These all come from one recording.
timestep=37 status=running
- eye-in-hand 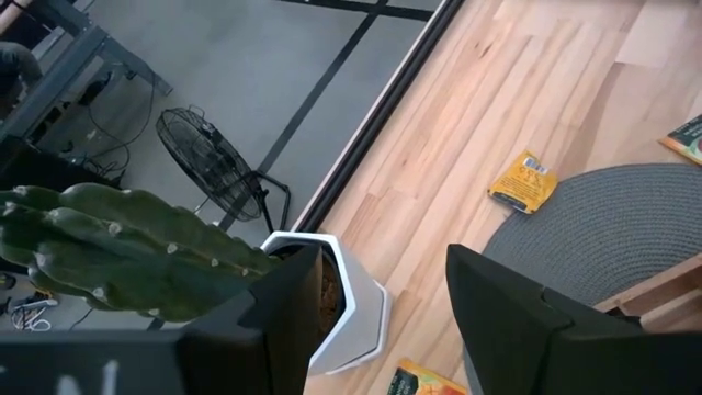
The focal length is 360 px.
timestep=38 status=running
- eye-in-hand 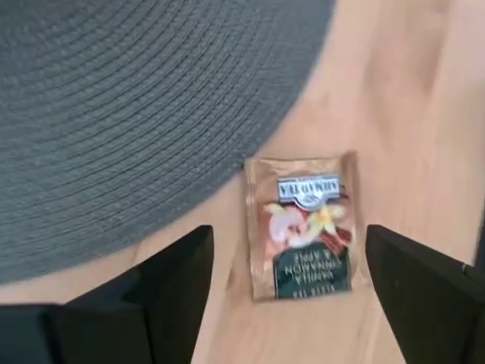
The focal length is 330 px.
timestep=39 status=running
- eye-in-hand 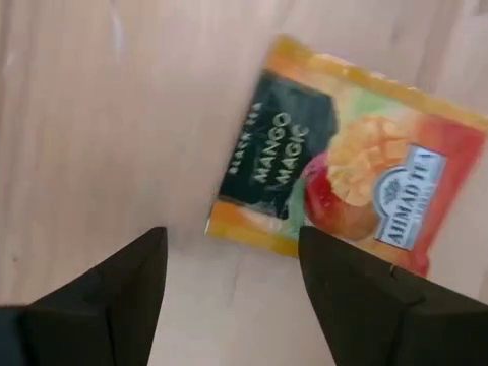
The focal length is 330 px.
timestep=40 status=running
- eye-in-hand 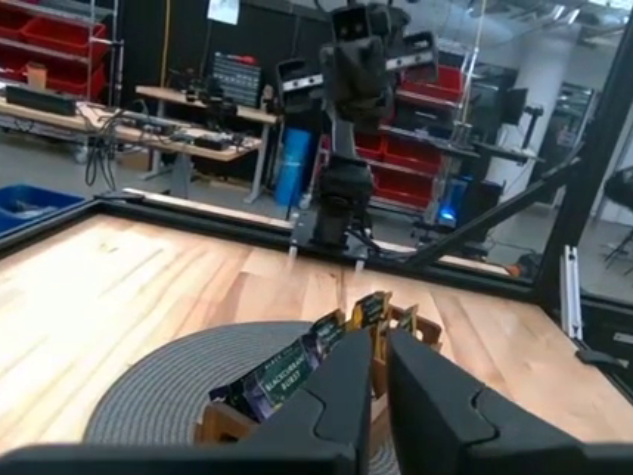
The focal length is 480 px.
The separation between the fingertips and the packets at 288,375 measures 19 cm.
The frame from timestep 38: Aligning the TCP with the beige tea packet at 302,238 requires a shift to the right.
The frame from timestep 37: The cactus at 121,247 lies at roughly 16 cm from the camera.
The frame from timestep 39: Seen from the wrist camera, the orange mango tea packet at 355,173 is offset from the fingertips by 4 cm right.
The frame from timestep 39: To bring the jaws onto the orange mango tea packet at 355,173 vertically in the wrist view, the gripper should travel 2 cm up.
